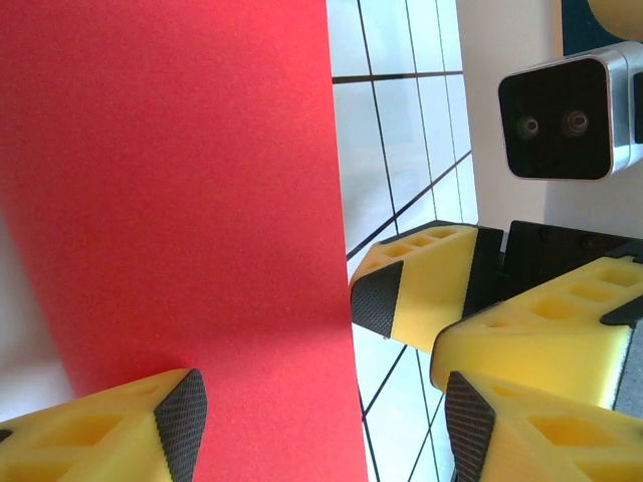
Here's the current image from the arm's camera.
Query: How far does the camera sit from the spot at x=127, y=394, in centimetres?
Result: 7.7
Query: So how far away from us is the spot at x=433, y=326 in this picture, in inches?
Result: 6.1
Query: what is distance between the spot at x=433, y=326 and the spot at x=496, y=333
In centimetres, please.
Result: 6.6
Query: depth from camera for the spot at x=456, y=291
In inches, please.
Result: 6.2
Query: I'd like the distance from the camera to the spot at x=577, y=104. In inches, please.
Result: 5.2
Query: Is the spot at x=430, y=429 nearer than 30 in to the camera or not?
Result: yes
